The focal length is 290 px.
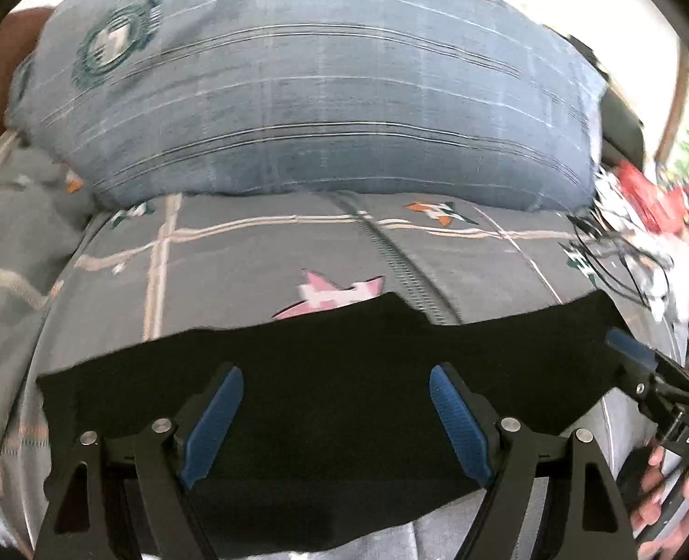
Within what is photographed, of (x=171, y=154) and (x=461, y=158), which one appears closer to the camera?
(x=171, y=154)

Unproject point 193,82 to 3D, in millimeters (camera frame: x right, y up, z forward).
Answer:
(-196, 263, 268)

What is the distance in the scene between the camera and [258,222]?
30.6 centimetres

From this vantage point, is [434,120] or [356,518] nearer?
[356,518]

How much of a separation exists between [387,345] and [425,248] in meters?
0.153

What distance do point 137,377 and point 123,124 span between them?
1.153ft

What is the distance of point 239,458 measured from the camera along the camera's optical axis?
11.8 cm

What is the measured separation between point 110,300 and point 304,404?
0.700 feet

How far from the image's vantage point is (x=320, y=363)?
16.3 centimetres

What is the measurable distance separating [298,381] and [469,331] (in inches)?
5.01

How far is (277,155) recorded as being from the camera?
1.162 ft

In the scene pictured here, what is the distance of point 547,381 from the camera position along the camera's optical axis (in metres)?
0.163

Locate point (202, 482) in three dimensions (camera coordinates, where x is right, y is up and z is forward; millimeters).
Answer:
(-73, -105, 106)

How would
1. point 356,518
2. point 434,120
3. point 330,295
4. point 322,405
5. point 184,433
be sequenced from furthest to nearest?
point 434,120 → point 330,295 → point 322,405 → point 356,518 → point 184,433

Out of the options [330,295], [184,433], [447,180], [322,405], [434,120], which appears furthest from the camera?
[447,180]

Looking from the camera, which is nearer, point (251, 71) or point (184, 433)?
point (184, 433)

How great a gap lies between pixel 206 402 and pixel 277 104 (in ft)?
1.192

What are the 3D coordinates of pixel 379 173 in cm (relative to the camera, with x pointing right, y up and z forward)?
(5.3, 16.1, 40.8)

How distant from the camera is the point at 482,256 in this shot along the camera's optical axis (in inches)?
12.15

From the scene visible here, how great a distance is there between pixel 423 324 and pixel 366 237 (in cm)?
13.8

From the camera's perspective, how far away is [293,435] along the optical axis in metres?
0.131

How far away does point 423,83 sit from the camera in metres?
0.342

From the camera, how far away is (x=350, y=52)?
301 millimetres
